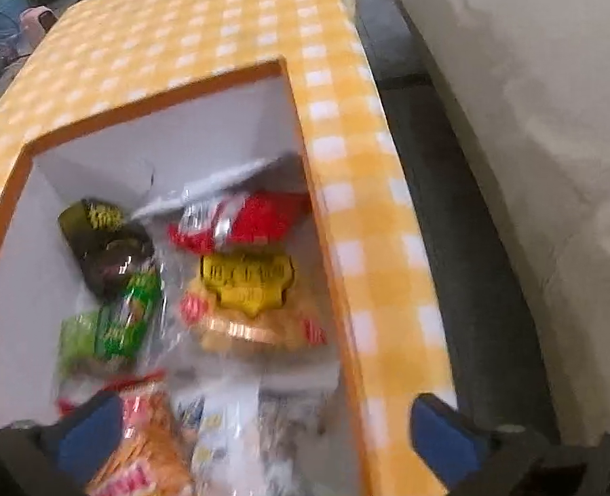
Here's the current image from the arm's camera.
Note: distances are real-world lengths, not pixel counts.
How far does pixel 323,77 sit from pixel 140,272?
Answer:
Looks like 0.295 meters.
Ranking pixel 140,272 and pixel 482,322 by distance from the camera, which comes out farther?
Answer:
Pixel 482,322.
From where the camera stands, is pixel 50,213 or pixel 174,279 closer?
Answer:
Going with pixel 174,279.
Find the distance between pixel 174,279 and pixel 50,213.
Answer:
~0.134 meters
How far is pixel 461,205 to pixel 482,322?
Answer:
Around 0.250 meters.
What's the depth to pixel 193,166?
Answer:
Roughly 0.384 meters.
